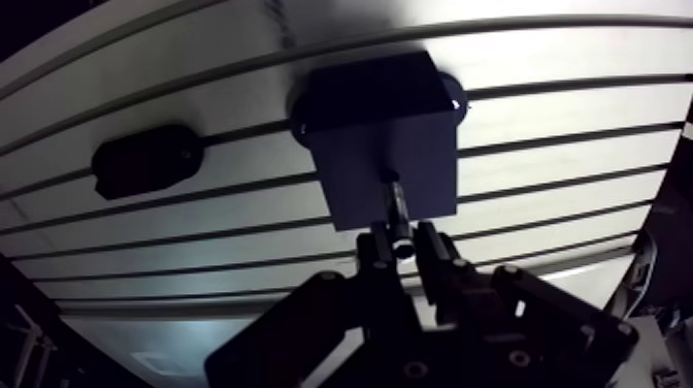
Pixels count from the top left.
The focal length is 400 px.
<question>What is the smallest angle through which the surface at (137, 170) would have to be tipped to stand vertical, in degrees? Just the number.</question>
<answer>72</answer>
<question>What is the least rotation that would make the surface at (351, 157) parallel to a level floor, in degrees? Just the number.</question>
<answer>1</answer>
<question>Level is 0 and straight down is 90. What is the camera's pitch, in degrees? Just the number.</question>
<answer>46</answer>
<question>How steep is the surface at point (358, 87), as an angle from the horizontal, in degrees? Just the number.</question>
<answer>89</answer>
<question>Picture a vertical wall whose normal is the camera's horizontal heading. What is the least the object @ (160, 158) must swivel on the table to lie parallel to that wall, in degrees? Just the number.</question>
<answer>10</answer>
